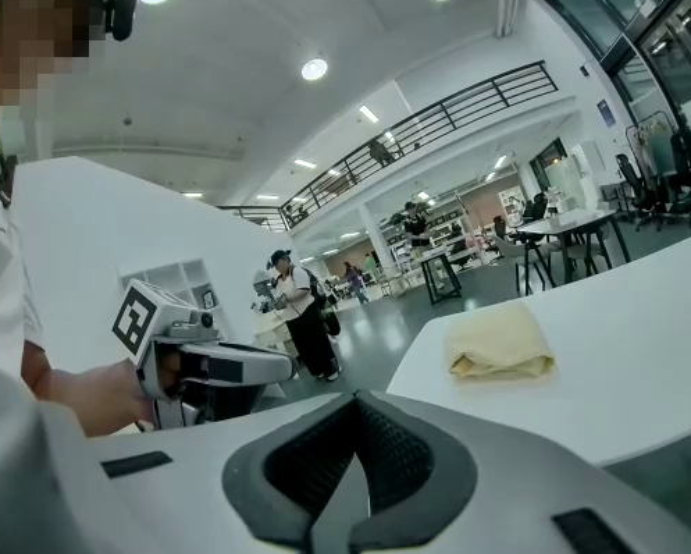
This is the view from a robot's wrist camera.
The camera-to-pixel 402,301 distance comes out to 4.29 m.
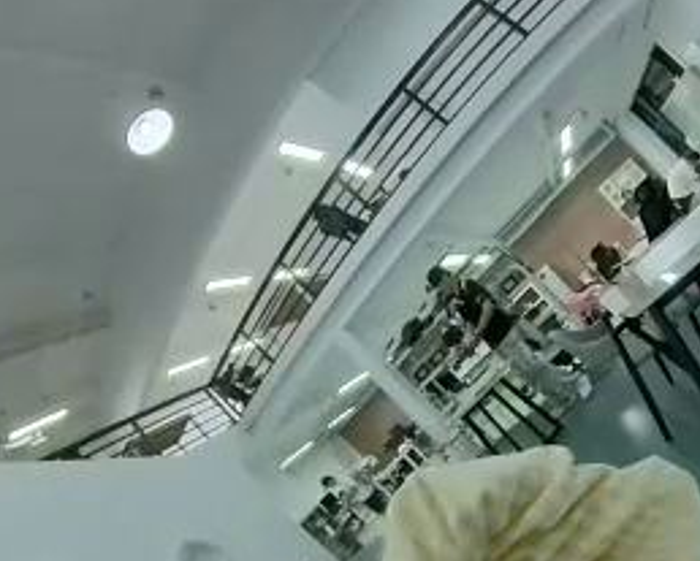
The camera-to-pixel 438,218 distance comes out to 4.93 m.
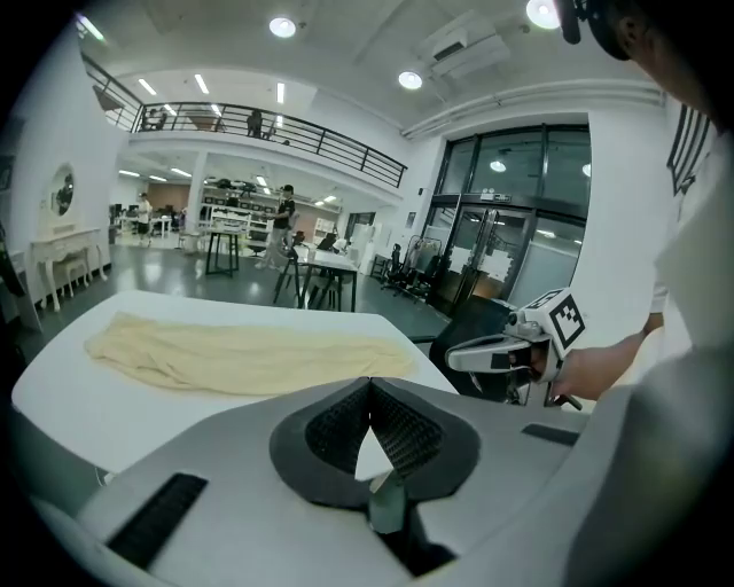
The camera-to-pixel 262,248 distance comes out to 4.60 m.
